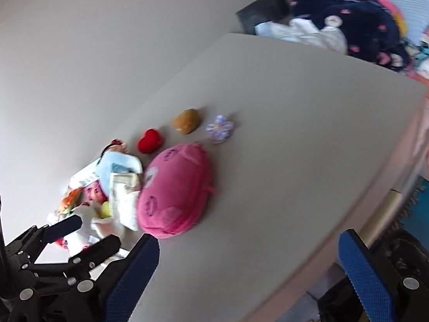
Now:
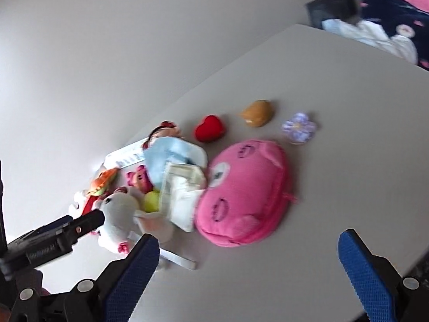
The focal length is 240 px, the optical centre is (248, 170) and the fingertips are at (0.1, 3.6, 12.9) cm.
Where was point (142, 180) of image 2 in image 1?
[98, 193]
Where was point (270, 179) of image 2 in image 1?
[190, 175]
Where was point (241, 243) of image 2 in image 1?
[174, 233]
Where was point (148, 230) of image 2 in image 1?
[105, 233]
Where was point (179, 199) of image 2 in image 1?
[123, 202]
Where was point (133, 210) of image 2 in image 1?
[90, 218]
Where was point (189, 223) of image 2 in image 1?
[134, 223]
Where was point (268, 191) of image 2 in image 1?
[188, 185]
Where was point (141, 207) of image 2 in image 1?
[99, 216]
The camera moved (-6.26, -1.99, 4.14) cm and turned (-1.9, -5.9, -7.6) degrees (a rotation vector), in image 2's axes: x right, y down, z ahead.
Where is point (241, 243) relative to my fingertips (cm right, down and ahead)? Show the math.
Same point in image 1: (174, 233)
Lens distortion: too large to triangulate
Estimated depth ≈ 24.1 cm
Right of the camera ≈ -0.7 cm
Down from the camera ≈ 7.6 cm
From the fingertips = (right, down, depth) - fingertips = (-0.7, 7.6, 24.1) - (0.1, 3.6, 12.9) = (-0.8, 4.0, 11.2) cm
Is that point where the fingertips would close? no
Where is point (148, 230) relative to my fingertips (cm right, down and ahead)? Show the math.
Same point in image 1: (105, 233)
Lens distortion: too large to triangulate
Estimated depth ≈ 27.4 cm
Right of the camera ≈ -12.4 cm
Down from the camera ≈ 7.6 cm
From the fingertips = (right, down, depth) - fingertips = (-12.4, 7.6, 27.4) - (0.1, 3.6, 12.9) = (-12.5, 4.0, 14.5) cm
Is that point where the fingertips would close? no
